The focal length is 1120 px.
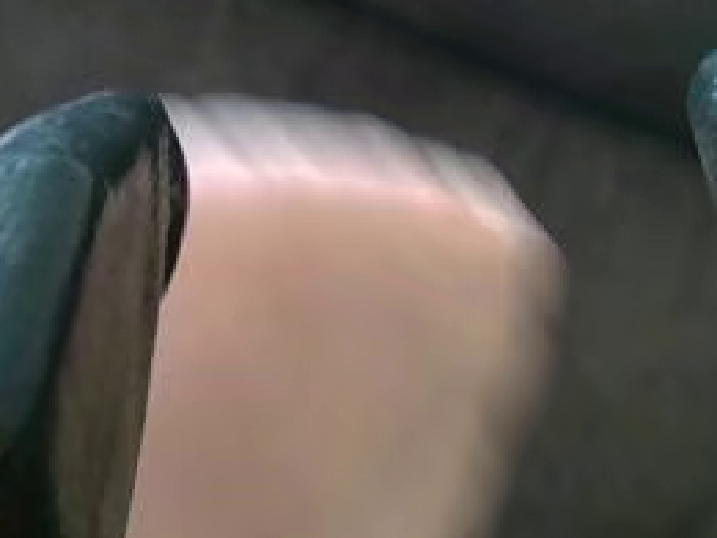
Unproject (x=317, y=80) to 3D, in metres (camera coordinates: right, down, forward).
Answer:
(-0.019, -0.081, 0.467)

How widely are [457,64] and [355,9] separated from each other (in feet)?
0.163

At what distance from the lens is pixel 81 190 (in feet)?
0.231

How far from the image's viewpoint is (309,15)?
0.468 meters

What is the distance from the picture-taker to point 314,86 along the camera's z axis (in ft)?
1.532

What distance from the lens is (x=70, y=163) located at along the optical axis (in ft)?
0.239

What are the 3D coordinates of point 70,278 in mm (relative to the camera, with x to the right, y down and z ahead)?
(-17, 0, 65)

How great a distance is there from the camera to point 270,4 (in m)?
0.470

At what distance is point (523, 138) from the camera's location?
45.8 centimetres

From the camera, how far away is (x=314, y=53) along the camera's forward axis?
467 mm

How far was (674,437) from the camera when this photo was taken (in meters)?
0.463

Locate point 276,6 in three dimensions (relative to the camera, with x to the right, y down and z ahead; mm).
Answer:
(-37, -115, 470)

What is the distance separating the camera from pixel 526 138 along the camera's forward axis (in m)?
0.458
